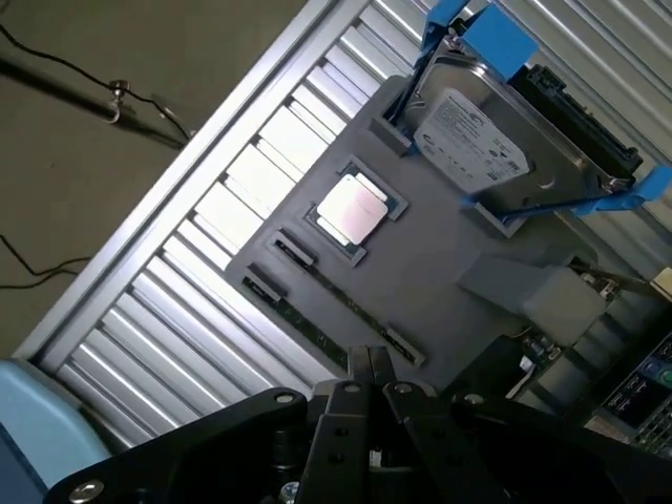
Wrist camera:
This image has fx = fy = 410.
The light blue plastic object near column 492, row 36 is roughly 2.6 centimeters across.
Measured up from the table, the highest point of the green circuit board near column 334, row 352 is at 3.3 centimeters.
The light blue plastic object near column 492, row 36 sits 16.1 centimeters from the camera.
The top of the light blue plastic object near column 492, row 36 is 16.4 centimeters above the table.
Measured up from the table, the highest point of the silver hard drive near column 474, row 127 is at 15.3 centimeters.
